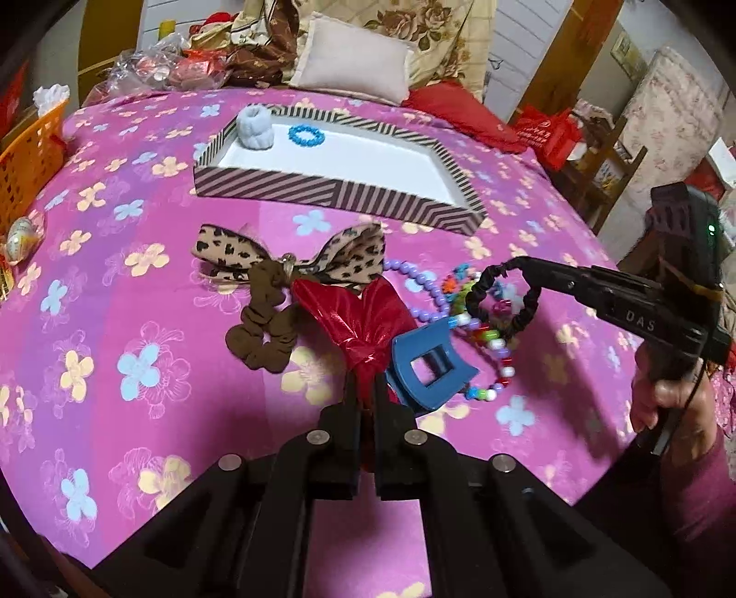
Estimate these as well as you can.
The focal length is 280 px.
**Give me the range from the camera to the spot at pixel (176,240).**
around 20.5 cm

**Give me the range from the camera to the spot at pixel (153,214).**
around 21.2 cm

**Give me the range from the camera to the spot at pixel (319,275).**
around 19.9 cm

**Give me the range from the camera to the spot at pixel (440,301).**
around 24.3 cm

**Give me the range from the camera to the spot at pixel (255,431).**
around 14.8 cm

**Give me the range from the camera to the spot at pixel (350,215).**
around 28.4 cm

